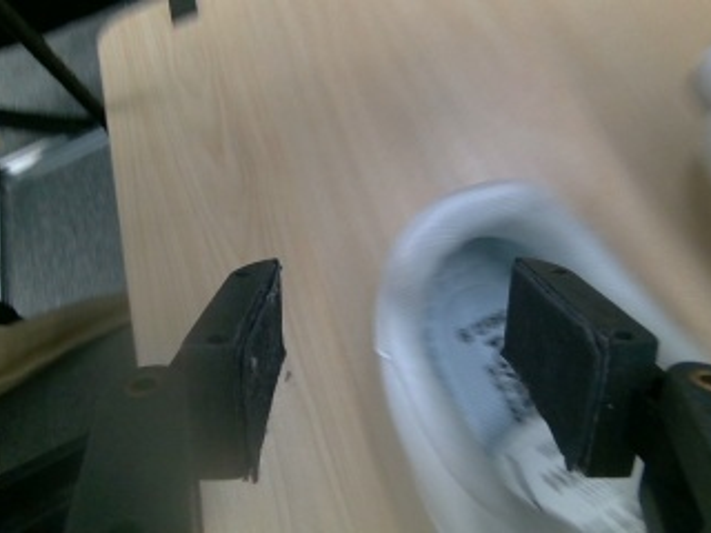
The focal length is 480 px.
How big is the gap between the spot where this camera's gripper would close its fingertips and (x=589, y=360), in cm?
4.8

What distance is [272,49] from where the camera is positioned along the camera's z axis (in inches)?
12.10

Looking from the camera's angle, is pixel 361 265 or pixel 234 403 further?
pixel 361 265

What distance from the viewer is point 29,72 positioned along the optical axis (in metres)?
1.29

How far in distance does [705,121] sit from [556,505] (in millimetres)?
194

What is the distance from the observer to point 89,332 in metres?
0.36

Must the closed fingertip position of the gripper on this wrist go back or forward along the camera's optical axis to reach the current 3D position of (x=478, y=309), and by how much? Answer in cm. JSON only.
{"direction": "forward", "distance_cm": 10.7}

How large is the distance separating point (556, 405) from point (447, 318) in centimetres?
13.6

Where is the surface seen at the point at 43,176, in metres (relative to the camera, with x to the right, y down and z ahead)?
(-0.777, -0.224, 1.186)

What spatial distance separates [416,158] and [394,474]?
15.7 centimetres

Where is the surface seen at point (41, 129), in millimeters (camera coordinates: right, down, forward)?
(-712, -310, 1079)

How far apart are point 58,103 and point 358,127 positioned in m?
1.26

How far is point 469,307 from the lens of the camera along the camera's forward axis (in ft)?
0.72

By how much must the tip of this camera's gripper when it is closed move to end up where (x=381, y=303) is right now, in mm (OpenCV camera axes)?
(4, 9, 120)

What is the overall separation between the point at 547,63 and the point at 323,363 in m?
0.20

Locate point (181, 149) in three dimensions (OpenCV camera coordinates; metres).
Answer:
(-0.107, -0.071, 0.294)

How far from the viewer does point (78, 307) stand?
36.7cm

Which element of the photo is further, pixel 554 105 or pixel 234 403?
pixel 554 105

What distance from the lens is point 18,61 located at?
1.32 m

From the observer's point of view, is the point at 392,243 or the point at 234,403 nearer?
the point at 234,403

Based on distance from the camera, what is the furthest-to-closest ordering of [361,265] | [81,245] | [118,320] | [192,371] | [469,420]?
[81,245] > [118,320] > [361,265] > [469,420] > [192,371]

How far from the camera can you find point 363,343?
22.9 centimetres

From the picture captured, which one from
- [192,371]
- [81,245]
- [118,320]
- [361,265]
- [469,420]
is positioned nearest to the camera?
[192,371]

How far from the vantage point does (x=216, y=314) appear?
0.08 m

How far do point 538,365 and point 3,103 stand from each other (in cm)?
160.2

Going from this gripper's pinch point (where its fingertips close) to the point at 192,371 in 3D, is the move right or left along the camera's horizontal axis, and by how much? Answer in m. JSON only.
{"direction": "left", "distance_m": 0.032}

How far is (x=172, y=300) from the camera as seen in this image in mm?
259
